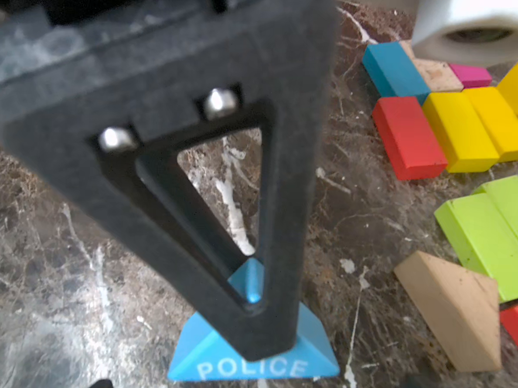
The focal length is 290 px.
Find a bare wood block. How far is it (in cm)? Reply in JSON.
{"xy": [454, 296], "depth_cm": 13.9}
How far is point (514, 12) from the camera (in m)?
0.073
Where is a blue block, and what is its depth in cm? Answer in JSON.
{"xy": [206, 359], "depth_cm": 9.8}
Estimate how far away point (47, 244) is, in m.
0.170
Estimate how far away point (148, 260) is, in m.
0.067
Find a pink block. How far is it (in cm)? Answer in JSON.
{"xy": [474, 76], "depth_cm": 23.9}
